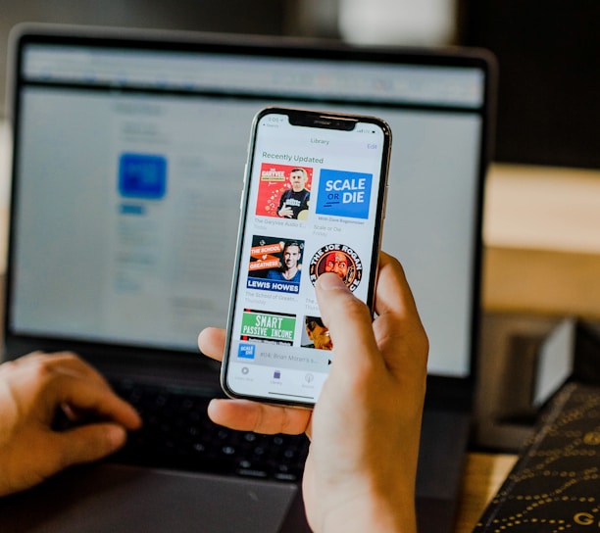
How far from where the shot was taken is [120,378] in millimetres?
625

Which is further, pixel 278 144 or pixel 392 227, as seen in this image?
pixel 392 227

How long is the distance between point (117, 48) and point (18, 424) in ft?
1.14

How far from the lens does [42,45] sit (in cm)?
67

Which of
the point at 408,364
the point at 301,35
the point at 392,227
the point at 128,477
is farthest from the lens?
the point at 301,35

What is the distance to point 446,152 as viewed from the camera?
61cm

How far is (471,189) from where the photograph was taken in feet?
2.02

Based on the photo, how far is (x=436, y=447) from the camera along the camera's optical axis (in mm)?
534

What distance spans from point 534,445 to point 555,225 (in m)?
0.47

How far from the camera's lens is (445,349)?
620mm

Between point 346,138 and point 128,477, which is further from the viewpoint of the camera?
point 128,477

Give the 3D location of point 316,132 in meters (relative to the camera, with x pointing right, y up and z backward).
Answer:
(0.01, 0.07, -0.41)

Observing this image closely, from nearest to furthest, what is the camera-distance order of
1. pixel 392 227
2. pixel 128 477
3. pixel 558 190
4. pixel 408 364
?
pixel 408 364 → pixel 128 477 → pixel 392 227 → pixel 558 190

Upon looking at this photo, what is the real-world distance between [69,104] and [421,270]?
348 mm

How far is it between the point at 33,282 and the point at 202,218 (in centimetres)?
18

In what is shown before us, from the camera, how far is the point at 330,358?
1.30 ft

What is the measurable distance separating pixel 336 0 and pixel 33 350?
987 mm

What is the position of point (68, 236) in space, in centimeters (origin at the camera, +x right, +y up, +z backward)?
(-21, 3, -68)

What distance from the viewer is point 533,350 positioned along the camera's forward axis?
0.69m

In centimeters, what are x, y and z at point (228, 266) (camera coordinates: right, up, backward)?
(-6, 0, -65)

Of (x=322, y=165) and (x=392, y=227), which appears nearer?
(x=322, y=165)

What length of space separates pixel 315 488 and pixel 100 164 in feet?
1.31

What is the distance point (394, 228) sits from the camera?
60 centimetres
